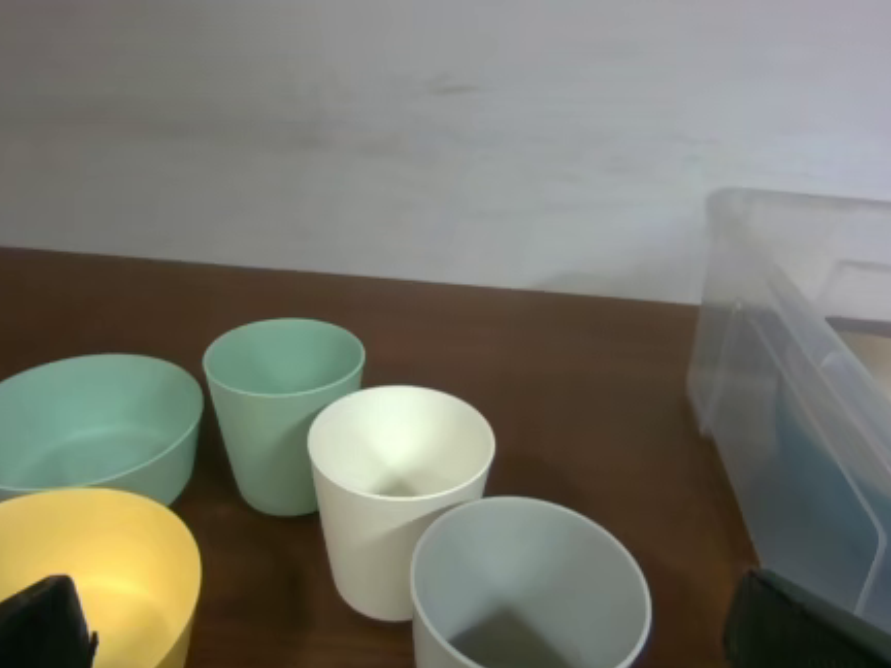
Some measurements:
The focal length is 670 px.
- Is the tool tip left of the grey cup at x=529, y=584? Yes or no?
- Yes
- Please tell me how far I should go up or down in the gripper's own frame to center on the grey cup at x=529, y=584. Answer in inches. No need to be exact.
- Down 5in
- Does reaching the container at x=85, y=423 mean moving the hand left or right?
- Left
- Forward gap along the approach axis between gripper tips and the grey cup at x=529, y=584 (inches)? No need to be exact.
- 5in
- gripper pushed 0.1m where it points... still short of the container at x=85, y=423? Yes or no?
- Yes
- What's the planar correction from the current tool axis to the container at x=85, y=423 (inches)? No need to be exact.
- Left 8in; down 5in
